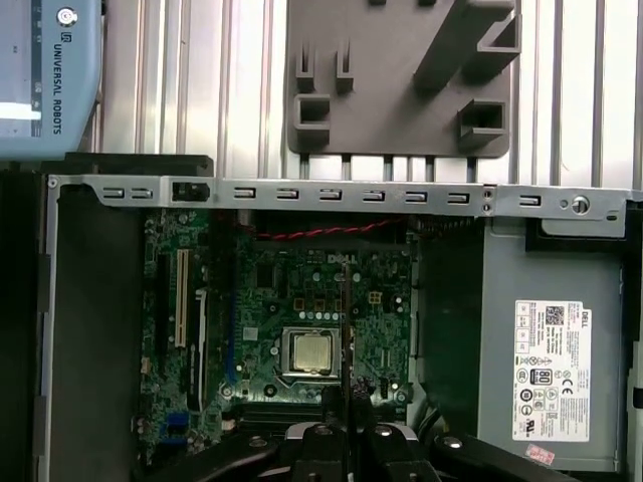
Quick one: depth of the spot at (213, 332)?
30.1 centimeters
Report the depth value at the spot at (565, 68).
37.4 centimeters
What depth would a depth sensor at the camera report for the spot at (249, 270)?
36.1 centimeters
how much further is the spot at (403, 149) than the spot at (456, 220) from the cam
10.6 centimeters
Quick one: depth of the spot at (111, 60)?
37.5 centimeters
